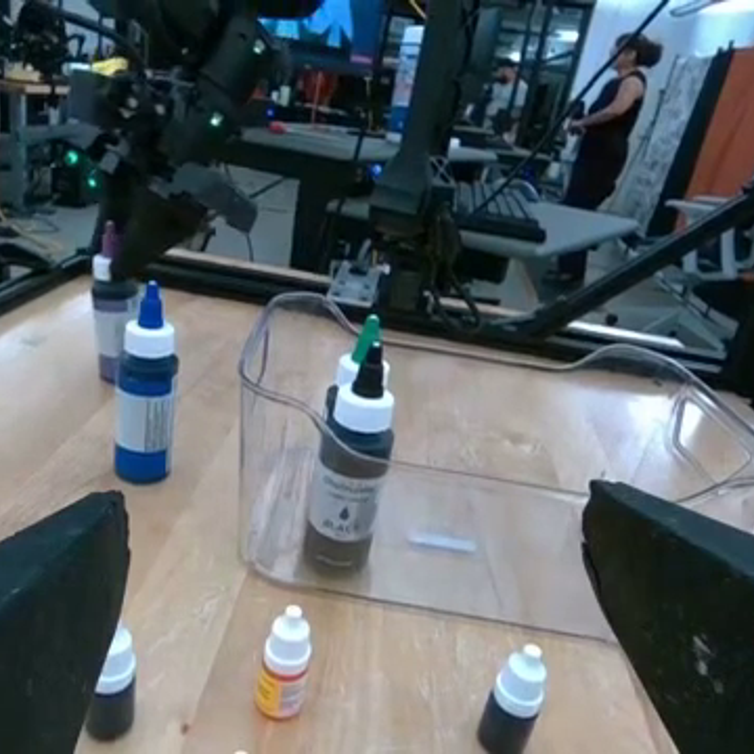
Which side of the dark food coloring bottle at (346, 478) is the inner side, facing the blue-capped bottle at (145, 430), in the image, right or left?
left
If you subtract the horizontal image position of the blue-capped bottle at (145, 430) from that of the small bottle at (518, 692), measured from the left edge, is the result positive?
yes
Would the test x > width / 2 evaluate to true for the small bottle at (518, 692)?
yes
